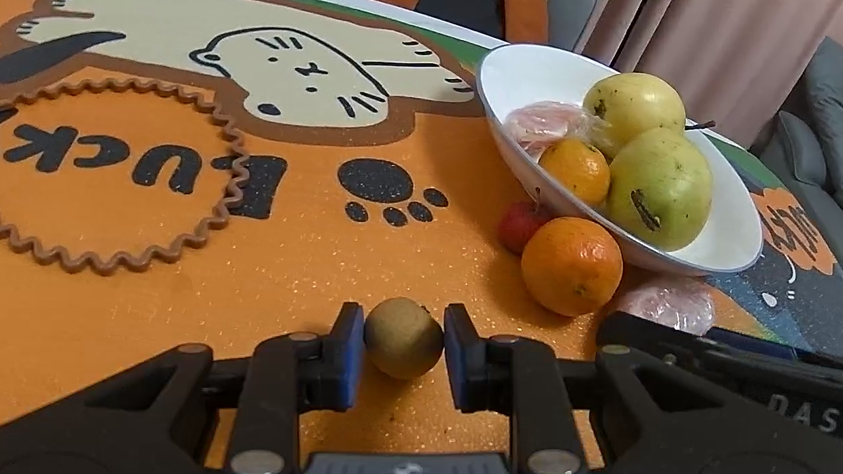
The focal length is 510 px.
[request] For a two-finger grasp, how wide is the small round brownish-yellow fruit located at column 405, row 342, in centimeters?
[reply] 2.5 cm
[request] From where the camera stands, is the white plate located at column 518, row 75 or the small round brownish-yellow fruit located at column 405, row 342 closer?
[reply] The small round brownish-yellow fruit
[request] How much distance separates the camera from the small red fruit located at column 522, row 219, in centimeters?
[reply] 22.7 cm
